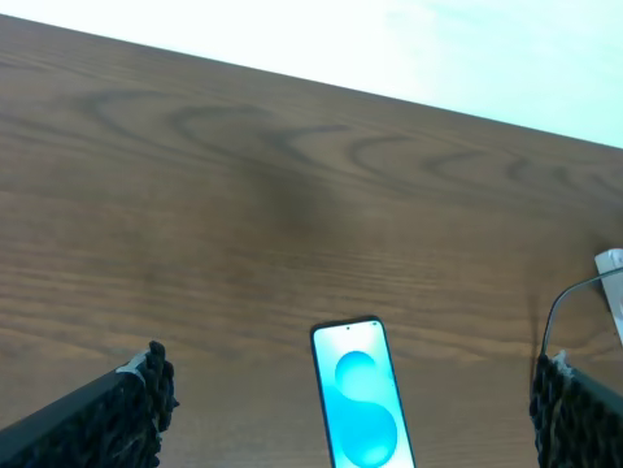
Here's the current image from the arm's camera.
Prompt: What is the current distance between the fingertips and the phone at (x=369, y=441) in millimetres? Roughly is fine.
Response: 323 millimetres

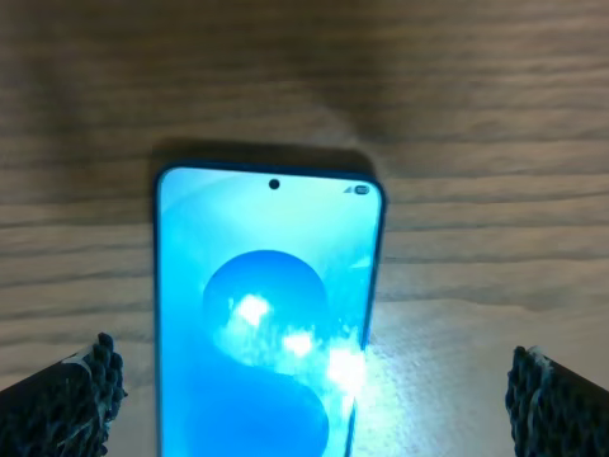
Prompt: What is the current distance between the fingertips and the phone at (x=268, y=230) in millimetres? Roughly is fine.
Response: 55 millimetres

